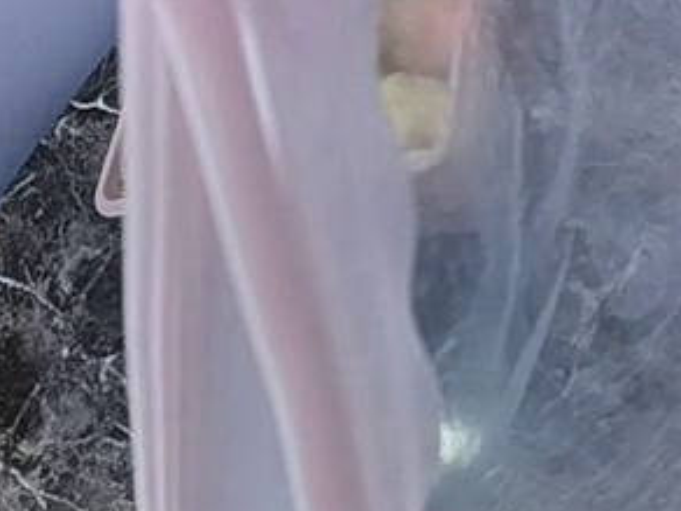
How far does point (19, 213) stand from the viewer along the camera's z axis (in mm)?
602

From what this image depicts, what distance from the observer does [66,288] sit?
0.53 metres

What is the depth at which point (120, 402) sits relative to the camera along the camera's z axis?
0.47 m

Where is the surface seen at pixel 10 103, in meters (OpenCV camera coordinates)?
(-0.287, -0.135, 0.651)

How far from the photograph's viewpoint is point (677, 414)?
0.29 metres

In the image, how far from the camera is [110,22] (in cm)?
69.8

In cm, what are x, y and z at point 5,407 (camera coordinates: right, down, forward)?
(-22.9, 10.0, 50.7)

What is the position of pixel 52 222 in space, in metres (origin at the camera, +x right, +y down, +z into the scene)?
(-0.217, -0.027, 0.577)

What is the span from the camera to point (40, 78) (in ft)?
2.18

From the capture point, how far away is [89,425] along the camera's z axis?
46.5 cm

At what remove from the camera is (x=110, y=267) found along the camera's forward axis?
524 millimetres

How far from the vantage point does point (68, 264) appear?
1.789 feet
